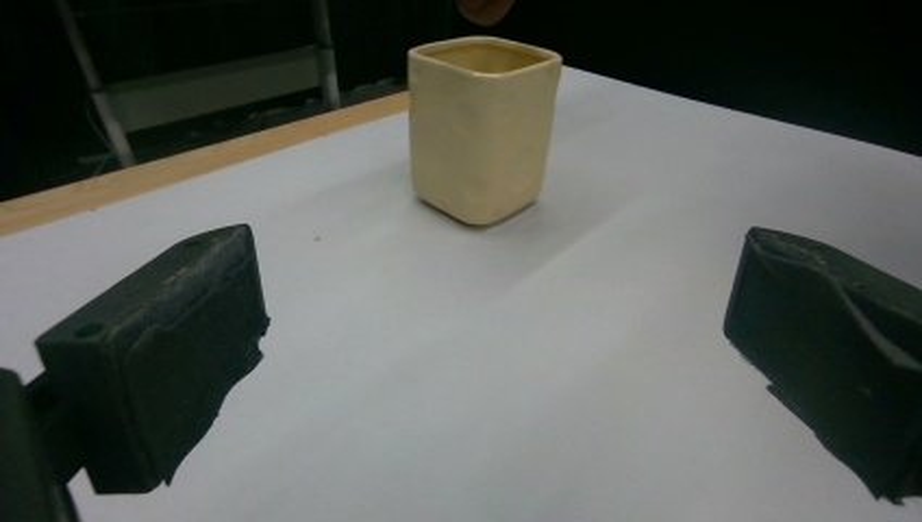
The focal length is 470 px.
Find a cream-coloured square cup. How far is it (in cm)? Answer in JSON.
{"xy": [486, 79], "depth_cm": 27.3}
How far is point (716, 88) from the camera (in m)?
0.607
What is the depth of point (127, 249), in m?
0.311
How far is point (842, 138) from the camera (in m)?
0.497
